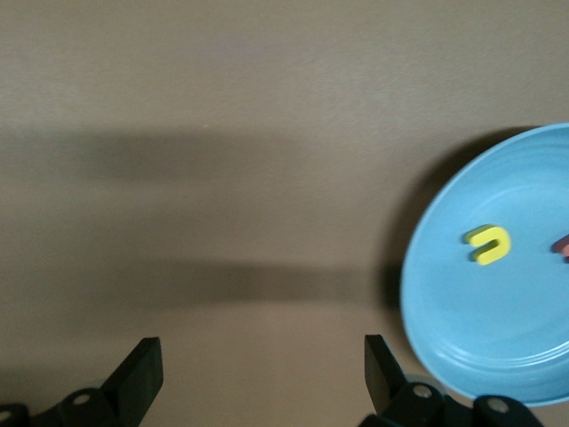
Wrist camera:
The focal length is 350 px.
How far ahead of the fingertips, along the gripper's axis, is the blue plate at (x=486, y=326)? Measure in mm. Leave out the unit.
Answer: 81
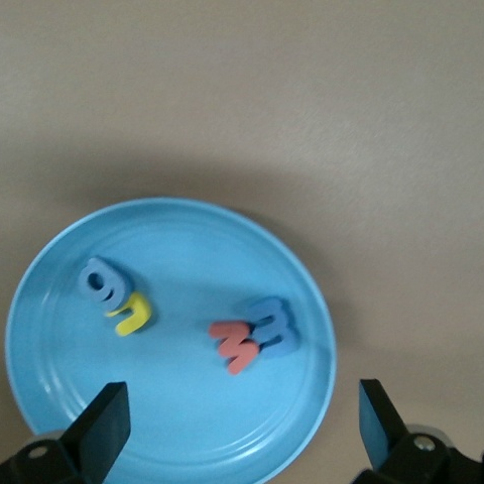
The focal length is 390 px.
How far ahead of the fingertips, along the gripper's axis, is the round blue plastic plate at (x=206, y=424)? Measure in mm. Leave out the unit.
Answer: 87
